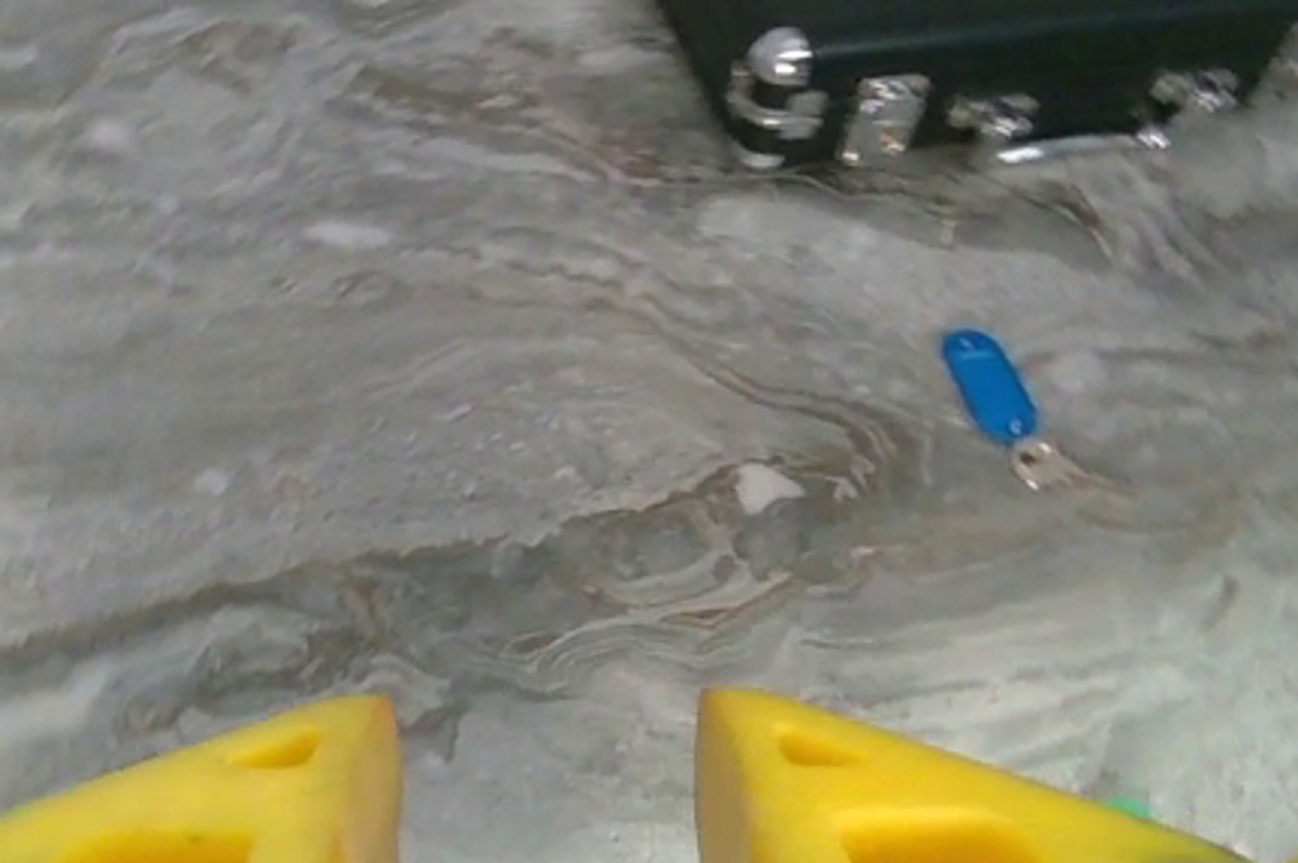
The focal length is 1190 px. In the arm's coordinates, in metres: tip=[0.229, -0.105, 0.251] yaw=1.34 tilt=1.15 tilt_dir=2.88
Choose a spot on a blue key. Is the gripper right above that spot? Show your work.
Blue key: pixel (991, 387)
Where the gripper would land: below the image
Gap right in the image ≈ 0.174 m
Gap up in the image ≈ 0.216 m
Image right, in the arm's axes = (cos(yaw), sin(yaw)) = (cos(1.34), sin(1.34)) = (0.229, 0.973)
Image up, in the arm's axes = (-sin(yaw), cos(yaw)) = (-0.973, 0.229)
Move = gap right × image right + gap up × image up = 0.174 × (0.229, 0.973) + 0.216 × (-0.973, 0.229) = (-0.170, 0.219) m
Goal = tip + move = (0.229, -0.105) + (-0.170, 0.219) = (0.059, 0.114) m
Length of the move = √((-0.170)² + 0.219²) = 0.277 m
Lined up (within 0.02 m)? 0.277 ≥ 0.02, so no
